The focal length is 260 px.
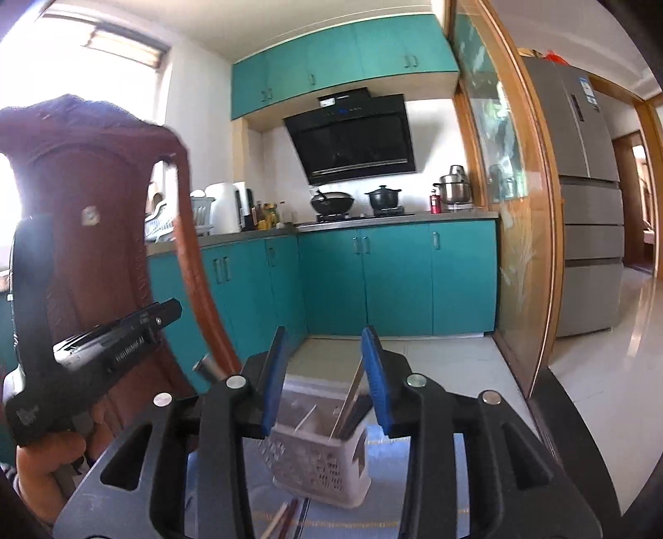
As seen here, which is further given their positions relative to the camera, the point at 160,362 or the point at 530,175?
the point at 530,175

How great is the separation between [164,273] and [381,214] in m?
1.373

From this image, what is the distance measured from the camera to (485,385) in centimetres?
95.9

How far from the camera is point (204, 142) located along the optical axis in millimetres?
1488

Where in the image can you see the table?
(387, 499)

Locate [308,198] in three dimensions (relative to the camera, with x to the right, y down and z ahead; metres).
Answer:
(-0.159, -0.596, 2.098)

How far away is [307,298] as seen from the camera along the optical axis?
5.649 feet

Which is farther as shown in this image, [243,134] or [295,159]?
[295,159]

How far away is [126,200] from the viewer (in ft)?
0.904

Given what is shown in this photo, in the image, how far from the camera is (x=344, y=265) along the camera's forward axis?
1602 mm

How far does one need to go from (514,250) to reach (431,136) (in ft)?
3.918

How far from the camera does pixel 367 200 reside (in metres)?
1.934

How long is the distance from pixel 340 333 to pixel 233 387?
168.4 cm

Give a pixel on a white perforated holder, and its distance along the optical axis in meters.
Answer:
[319, 468], 0.219 meters

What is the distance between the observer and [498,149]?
108.5 centimetres

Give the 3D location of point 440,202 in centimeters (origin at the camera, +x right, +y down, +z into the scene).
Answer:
(84.1, -50.1, 173.7)

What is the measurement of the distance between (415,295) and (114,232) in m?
1.505

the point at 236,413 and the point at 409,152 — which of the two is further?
the point at 409,152

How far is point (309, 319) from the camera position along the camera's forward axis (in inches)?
68.91
